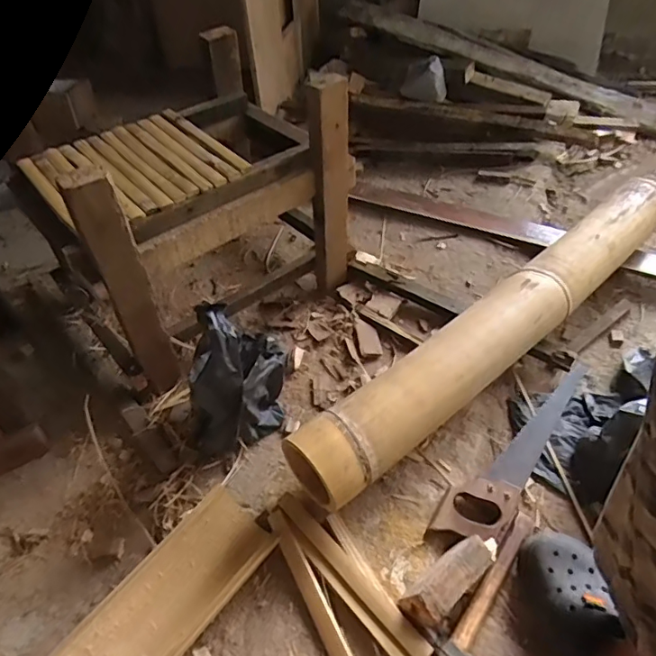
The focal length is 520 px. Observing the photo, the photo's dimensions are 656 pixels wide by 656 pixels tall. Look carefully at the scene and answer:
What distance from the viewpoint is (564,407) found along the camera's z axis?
2.956ft

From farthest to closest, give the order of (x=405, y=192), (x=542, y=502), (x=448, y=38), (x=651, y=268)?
(x=448, y=38) → (x=405, y=192) → (x=651, y=268) → (x=542, y=502)

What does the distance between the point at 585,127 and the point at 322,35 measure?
872 millimetres

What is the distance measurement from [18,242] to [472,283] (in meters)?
1.04

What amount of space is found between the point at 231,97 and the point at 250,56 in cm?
44.9

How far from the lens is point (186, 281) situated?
43.82 inches

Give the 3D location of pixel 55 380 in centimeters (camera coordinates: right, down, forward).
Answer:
(-49.1, 9.5, 93.2)

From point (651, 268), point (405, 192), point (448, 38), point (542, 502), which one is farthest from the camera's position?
point (448, 38)

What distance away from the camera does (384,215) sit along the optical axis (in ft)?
4.07

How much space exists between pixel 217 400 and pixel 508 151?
3.474 ft

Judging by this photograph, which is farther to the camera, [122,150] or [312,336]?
[312,336]

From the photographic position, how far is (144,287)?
0.74 meters

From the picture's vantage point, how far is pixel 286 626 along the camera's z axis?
656 millimetres

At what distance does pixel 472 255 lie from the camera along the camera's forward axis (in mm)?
1135

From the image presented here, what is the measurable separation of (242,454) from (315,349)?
9.76 inches

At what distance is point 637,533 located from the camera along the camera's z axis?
20.34 inches

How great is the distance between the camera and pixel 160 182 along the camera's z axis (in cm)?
79.1

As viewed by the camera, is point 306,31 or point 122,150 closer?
point 122,150

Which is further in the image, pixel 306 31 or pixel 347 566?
pixel 306 31

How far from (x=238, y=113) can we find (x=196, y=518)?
0.75 m

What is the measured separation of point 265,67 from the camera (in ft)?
4.57

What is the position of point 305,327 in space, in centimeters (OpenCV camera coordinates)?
(-4.5, -0.1, 101.4)

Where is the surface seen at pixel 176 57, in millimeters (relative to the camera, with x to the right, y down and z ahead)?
(-501, -893, 1704)
